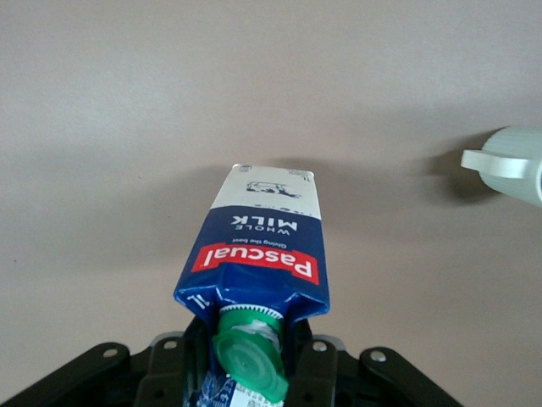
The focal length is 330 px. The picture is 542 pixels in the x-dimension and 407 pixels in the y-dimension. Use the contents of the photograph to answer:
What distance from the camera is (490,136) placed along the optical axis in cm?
36.6

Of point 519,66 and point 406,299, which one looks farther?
point 406,299

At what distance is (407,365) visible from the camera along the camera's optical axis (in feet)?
0.350

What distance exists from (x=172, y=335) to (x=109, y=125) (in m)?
0.320

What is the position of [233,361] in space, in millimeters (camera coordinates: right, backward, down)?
(-16, -130, 62)

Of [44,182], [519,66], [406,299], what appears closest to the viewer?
[519,66]

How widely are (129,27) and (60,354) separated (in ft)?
1.448

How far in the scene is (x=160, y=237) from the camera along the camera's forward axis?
41.0cm

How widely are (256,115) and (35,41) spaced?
0.810ft

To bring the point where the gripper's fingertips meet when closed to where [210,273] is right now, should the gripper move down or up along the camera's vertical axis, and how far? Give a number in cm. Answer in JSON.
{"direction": "up", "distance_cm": 3.4}

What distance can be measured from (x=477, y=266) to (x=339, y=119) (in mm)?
259

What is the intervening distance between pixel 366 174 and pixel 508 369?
354 mm

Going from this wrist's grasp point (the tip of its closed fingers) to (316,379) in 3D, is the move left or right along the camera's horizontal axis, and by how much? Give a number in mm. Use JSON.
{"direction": "right", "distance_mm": 22}

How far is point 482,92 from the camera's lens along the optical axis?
0.358 m

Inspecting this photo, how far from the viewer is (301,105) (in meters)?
0.364

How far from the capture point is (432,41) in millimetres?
345

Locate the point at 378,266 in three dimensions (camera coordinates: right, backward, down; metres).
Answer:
(0.134, -0.416, 0.076)

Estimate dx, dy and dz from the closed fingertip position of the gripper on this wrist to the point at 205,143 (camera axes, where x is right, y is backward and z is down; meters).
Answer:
(-0.068, -0.212, -0.135)

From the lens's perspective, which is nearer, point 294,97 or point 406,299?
point 294,97

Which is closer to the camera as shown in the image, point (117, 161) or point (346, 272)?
point (117, 161)

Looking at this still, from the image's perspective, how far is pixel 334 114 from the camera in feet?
1.202

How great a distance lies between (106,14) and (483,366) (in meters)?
0.645

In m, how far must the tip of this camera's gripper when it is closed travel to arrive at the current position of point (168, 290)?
0.298

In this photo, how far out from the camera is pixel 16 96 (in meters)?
0.364

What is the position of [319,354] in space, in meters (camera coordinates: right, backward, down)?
(0.016, -0.112, 0.051)

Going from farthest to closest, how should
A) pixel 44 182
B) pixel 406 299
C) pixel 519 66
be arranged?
pixel 406 299 > pixel 44 182 > pixel 519 66

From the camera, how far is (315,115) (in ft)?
1.204
